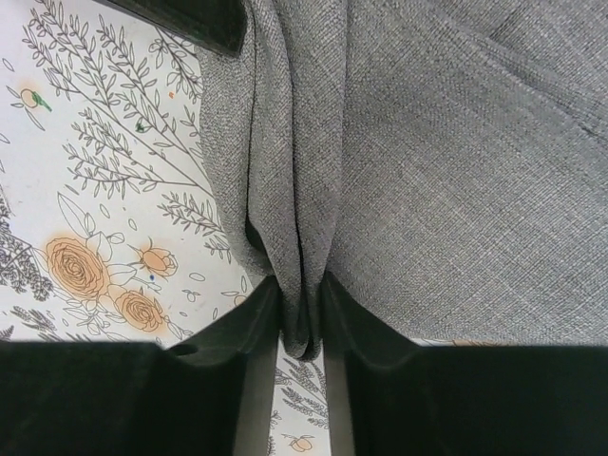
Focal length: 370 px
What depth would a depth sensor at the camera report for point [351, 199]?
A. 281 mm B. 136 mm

B. 136 mm

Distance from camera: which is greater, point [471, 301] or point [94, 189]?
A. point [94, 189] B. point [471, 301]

A. point [94, 189]

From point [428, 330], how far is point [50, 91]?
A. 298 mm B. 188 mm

B. 188 mm

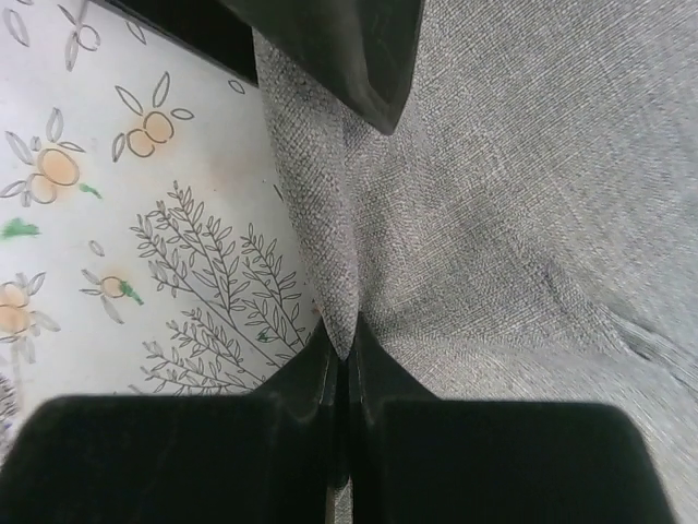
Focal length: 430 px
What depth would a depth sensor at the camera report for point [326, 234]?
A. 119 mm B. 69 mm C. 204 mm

A. 119 mm

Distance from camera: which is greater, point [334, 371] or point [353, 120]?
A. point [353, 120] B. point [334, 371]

A. point [353, 120]

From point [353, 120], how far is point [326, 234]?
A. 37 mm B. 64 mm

A. 37 mm

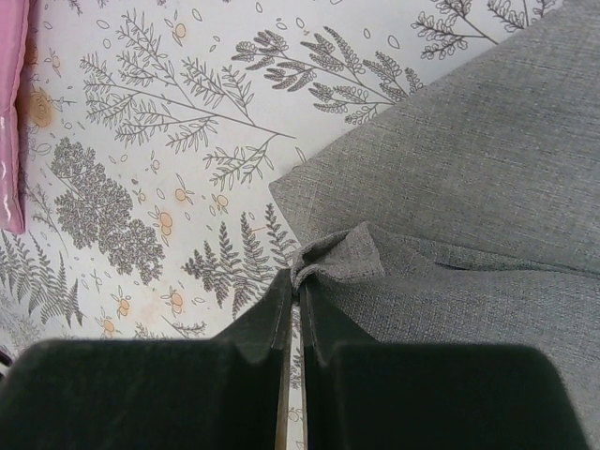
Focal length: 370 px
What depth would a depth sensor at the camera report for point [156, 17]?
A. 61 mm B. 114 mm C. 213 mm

C. 213 mm

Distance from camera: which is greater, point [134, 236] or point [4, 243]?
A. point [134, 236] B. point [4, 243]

B. point [4, 243]

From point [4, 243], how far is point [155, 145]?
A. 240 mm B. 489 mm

A. 240 mm

